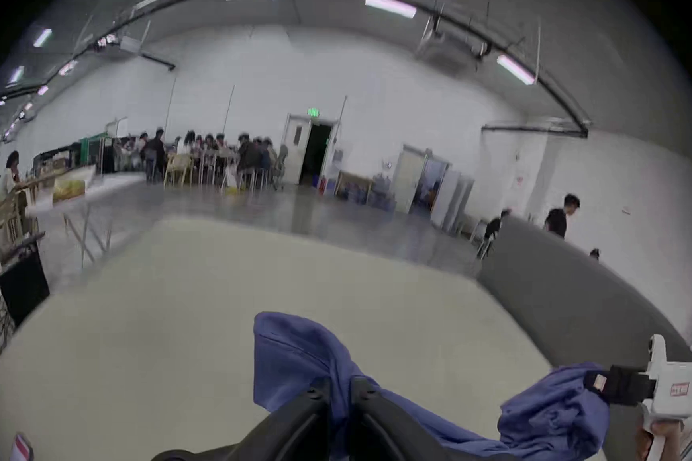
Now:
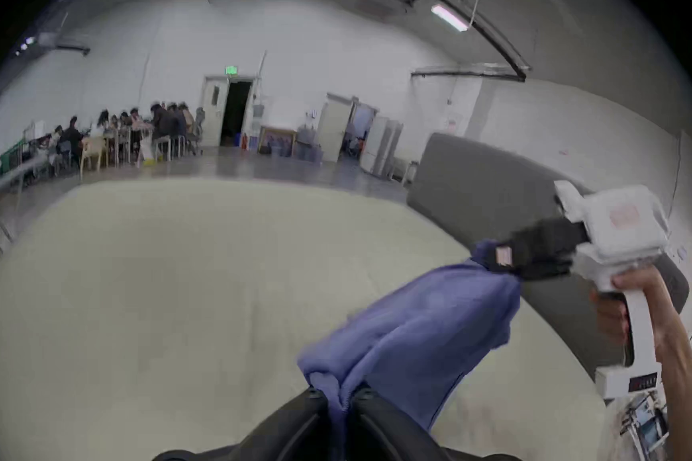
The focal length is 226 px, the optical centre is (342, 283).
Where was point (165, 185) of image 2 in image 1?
[268, 240]
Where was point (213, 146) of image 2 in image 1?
[293, 183]
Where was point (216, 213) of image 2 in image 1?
[322, 287]
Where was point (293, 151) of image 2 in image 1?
[368, 199]
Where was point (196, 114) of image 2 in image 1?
[279, 151]
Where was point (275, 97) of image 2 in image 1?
[353, 144]
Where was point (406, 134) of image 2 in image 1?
[477, 189]
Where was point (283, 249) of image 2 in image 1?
[381, 335]
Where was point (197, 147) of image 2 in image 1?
[278, 183]
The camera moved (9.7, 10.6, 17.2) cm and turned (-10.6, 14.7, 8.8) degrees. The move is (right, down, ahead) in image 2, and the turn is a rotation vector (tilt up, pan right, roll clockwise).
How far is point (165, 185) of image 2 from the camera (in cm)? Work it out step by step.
Match in image 1: (268, 240)
Lens distortion: too large to triangulate
Depth ≈ 71.6 cm
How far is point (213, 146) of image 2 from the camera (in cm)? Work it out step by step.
Match in image 1: (293, 183)
Lens distortion: too large to triangulate
Depth ≈ 501.6 cm
